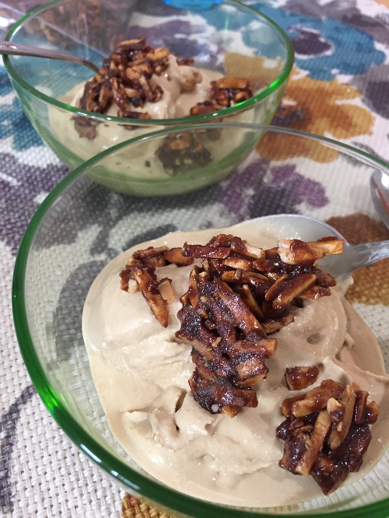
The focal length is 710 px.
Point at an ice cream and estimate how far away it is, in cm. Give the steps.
Position in the image: (144, 101)
Edge pixels: (51, 126), (263, 79)
Size in pixels = sqrt((263 - 51)^2 + (126 - 79)^2) = 217 px
Physical size: about 9.0 cm
Distance from the camera = focal length * physical size / size in pixels = 710 * 9.0 / 217 = 29.4 cm
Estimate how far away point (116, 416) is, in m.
0.222
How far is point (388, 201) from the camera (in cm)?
28.2
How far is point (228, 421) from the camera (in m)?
0.209
